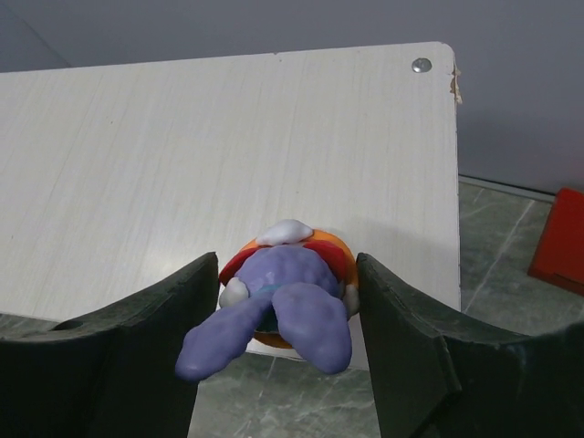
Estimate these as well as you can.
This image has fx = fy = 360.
1. What is the distance between the camera and the point at (x=164, y=245)? No need to be exact. Use a full sentence.
The distance from the camera to the point at (x=164, y=245) is 0.21 m.
2. Estimate depth: the point at (x=540, y=102). No need to be exact. Use a full sentence.
The image puts the point at (x=540, y=102) at a depth of 0.38 m.
3. The point at (x=155, y=281) and the point at (x=55, y=208): which one is nearer to the camera? Use a full sentence.
The point at (x=155, y=281) and the point at (x=55, y=208) differ in depth, and the closer of them is the point at (x=155, y=281).
4. I need the actual distance from the point at (x=164, y=245) to the point at (x=133, y=298), not the on-screen one. No need to be exact. Use a full sentence.
The estimated distance from the point at (x=133, y=298) to the point at (x=164, y=245) is 0.12 m.
5. Tell me how far into the scene the point at (x=25, y=219) sits, measured from the camera. No need to be exact. Use a full sentence.
In camera coordinates, the point at (x=25, y=219) has a depth of 0.25 m.
6. Please estimate how far the point at (x=155, y=281) lies from the point at (x=540, y=102). No need to be exact. Use a full sentence.
The direct distance between the point at (x=155, y=281) and the point at (x=540, y=102) works out to 0.42 m.
7. Need depth of the point at (x=121, y=123) from the camera. No need to be exact. Use a full sentence.
In this image, the depth of the point at (x=121, y=123) is roughly 0.26 m.
